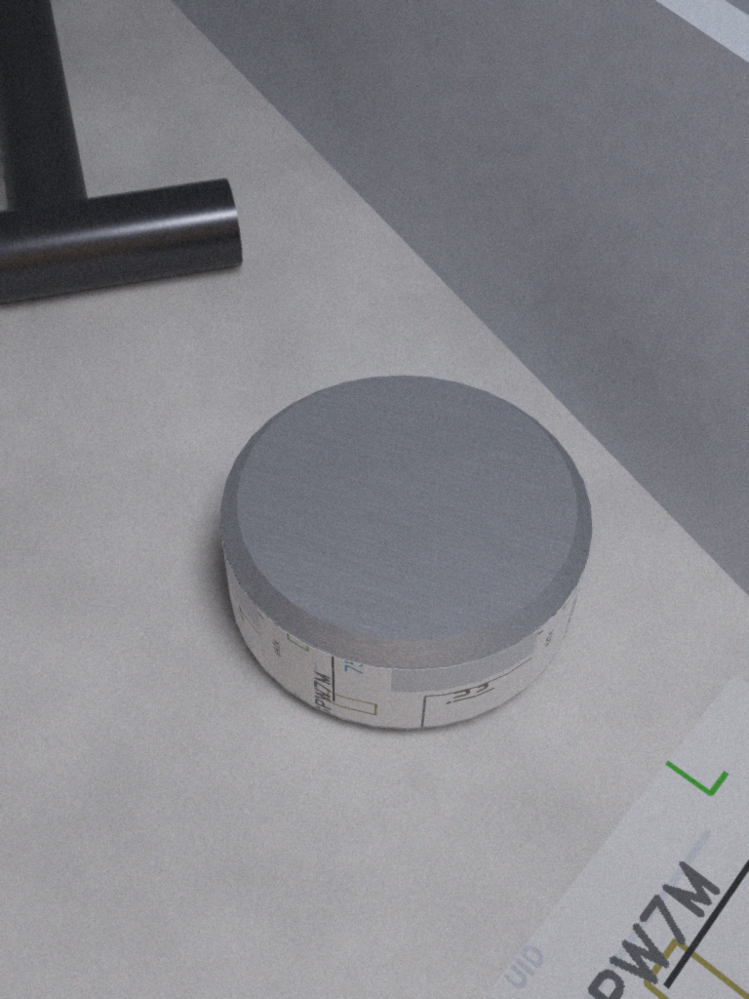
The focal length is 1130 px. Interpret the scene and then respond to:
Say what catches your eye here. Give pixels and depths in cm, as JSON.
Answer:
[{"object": "can", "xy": [404, 549], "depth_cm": 24.7}]

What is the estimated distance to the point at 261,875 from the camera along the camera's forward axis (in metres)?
0.237

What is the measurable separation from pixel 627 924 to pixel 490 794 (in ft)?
0.126

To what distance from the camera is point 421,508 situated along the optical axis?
25.4 centimetres

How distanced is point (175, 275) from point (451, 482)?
0.138 m

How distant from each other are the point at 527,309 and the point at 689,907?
164mm

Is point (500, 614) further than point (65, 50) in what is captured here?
No

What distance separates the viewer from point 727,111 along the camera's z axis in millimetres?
225

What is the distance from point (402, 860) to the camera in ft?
0.785

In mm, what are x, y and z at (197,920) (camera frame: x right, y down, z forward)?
(-36, 86, 231)

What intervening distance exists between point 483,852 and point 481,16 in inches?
7.89

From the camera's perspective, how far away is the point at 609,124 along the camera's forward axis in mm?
258

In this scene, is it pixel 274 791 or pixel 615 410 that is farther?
pixel 615 410

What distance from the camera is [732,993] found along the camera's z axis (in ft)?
0.733

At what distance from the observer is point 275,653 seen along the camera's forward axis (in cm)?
25.1

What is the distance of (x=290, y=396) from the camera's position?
0.324 metres

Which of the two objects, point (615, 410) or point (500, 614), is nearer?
point (500, 614)

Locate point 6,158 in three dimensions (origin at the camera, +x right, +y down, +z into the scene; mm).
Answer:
(-117, -108, 360)
